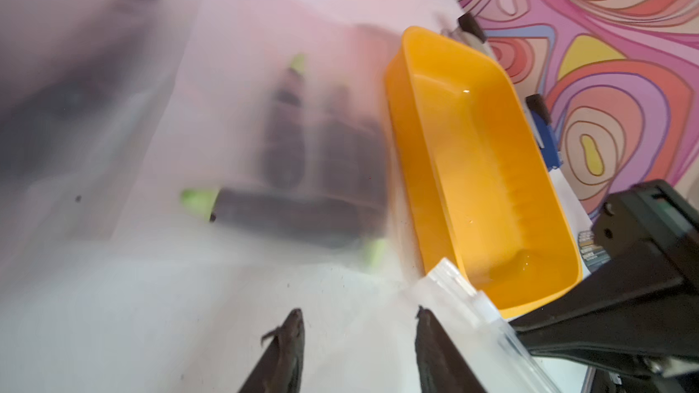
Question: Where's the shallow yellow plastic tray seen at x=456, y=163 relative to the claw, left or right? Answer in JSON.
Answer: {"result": "right"}

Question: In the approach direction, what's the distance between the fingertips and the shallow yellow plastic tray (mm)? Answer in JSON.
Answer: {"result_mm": 329}

